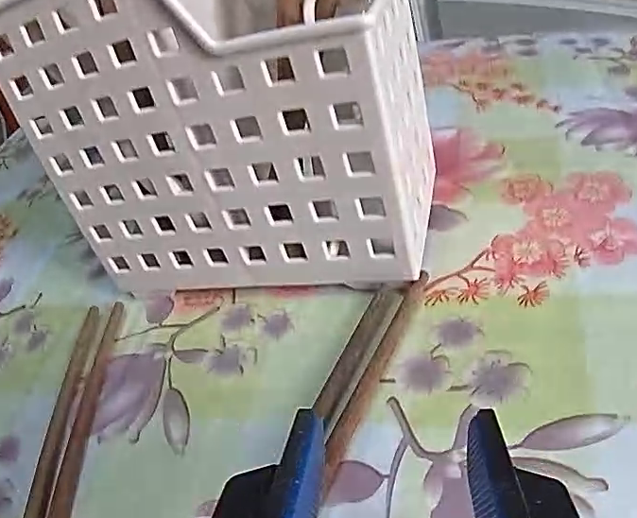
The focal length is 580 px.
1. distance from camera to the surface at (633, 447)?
Close to 14.7 centimeters.
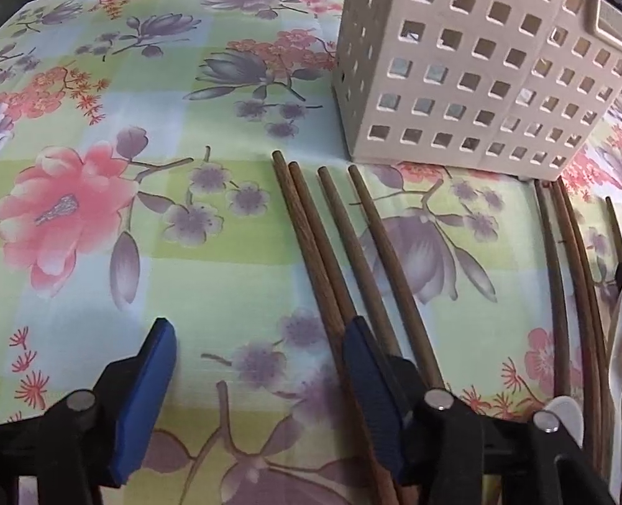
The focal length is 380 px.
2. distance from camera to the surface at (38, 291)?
Close to 12.8 centimeters.
